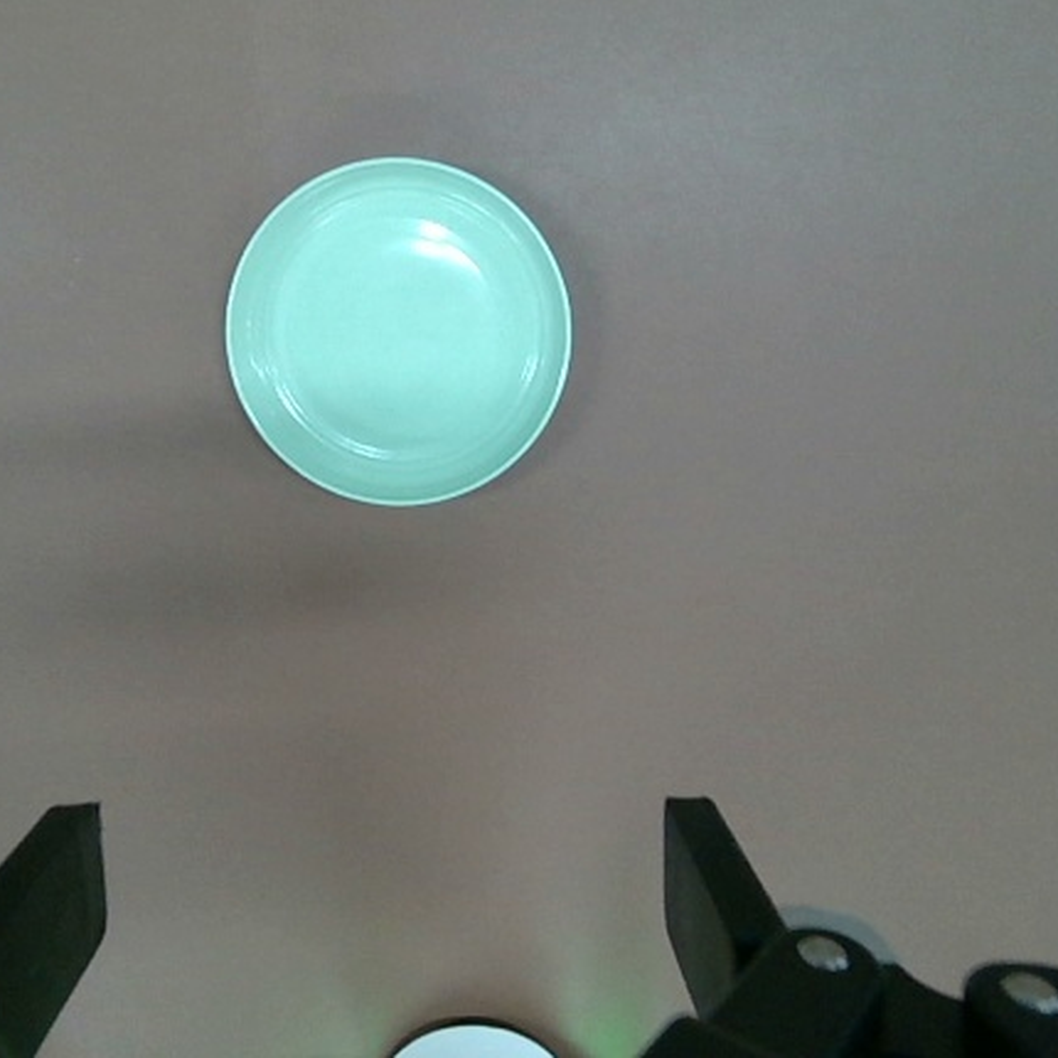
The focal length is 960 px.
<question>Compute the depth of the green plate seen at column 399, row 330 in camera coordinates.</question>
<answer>Approximately 22.2 inches.</answer>
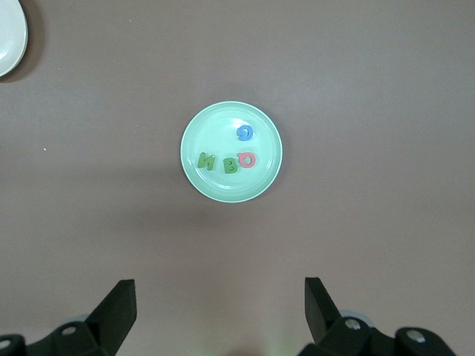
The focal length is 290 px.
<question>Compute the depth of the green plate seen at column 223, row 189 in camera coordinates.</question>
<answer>Approximately 23.1 inches.</answer>
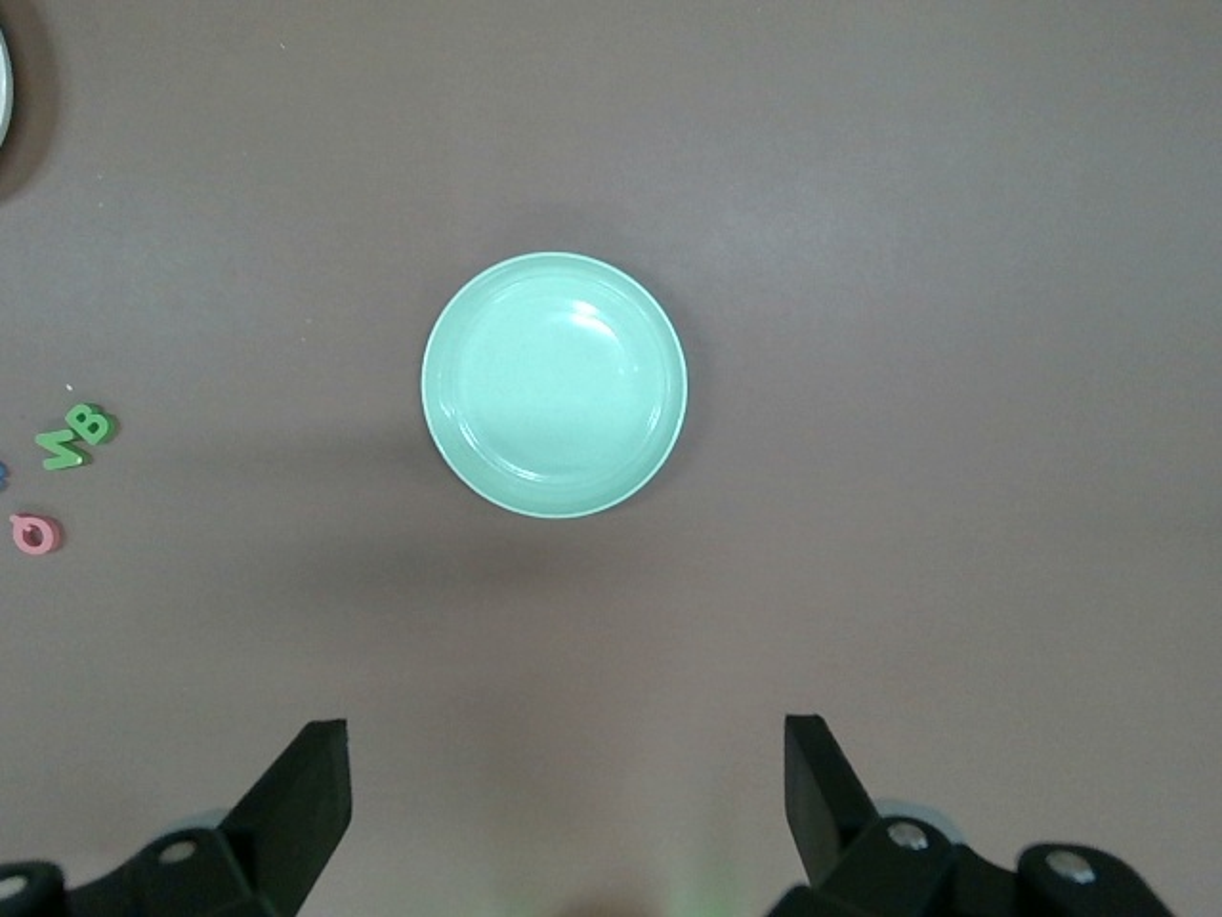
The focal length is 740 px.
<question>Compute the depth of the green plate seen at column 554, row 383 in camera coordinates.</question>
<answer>Approximately 22.4 inches.</answer>
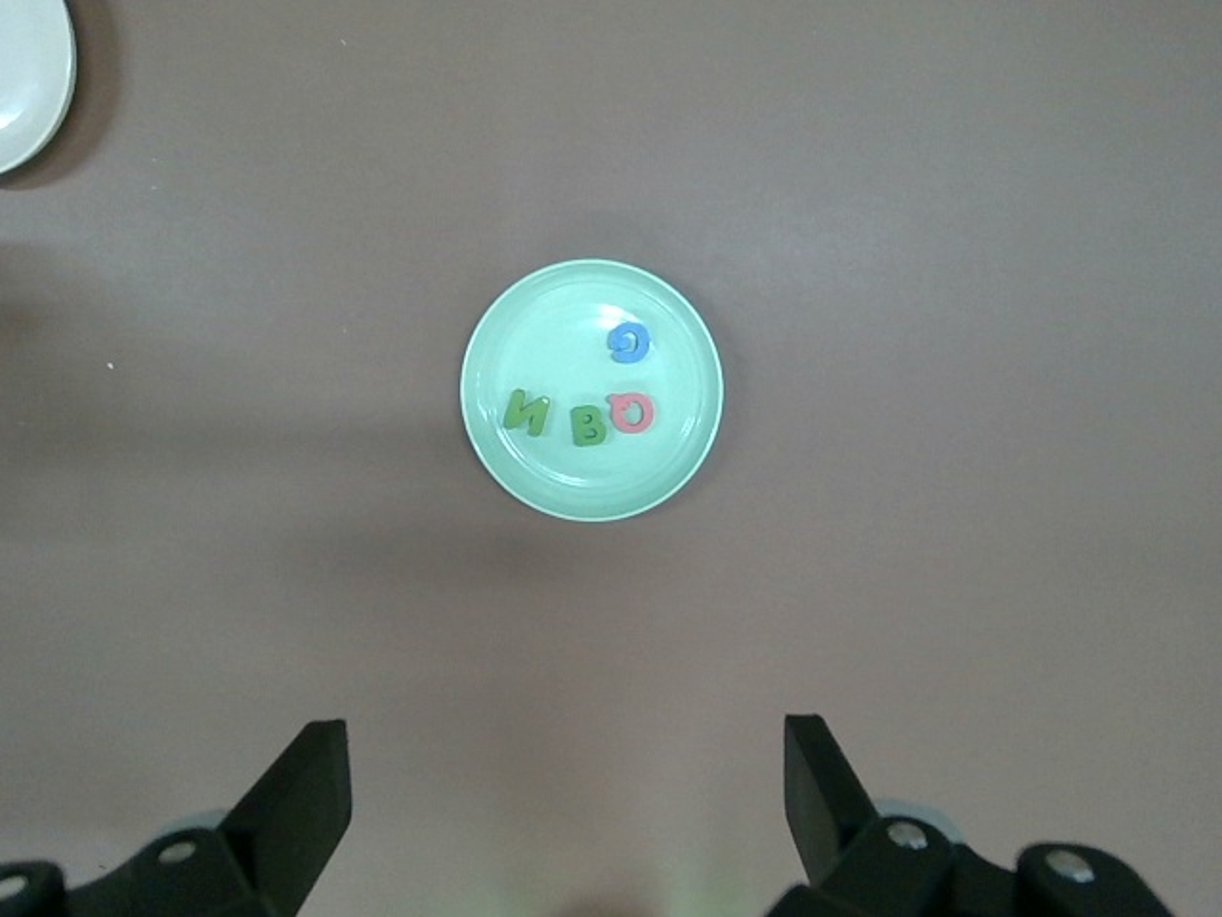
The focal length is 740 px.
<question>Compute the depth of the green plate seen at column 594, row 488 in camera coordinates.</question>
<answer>Approximately 23.1 inches.</answer>
